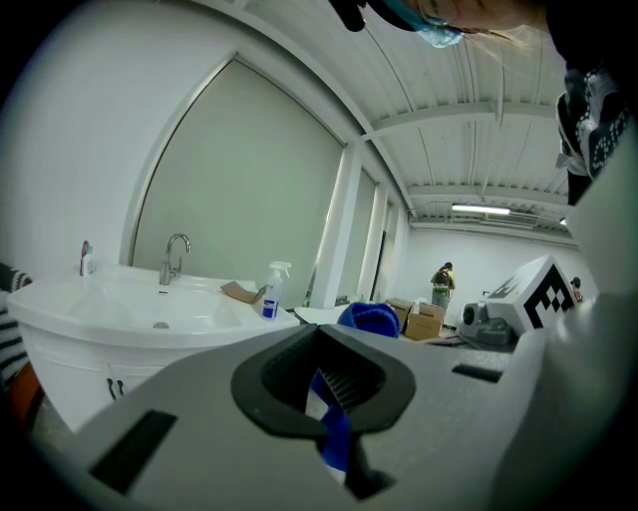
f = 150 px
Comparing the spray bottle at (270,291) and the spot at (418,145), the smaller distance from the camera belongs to the spray bottle at (270,291).
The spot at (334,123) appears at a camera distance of 1.45 meters.
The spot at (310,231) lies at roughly 1.57 meters from the camera.
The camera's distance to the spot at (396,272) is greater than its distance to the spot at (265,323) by 2.84 meters.
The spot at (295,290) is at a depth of 1.53 meters.
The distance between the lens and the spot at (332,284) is 1.65 meters.
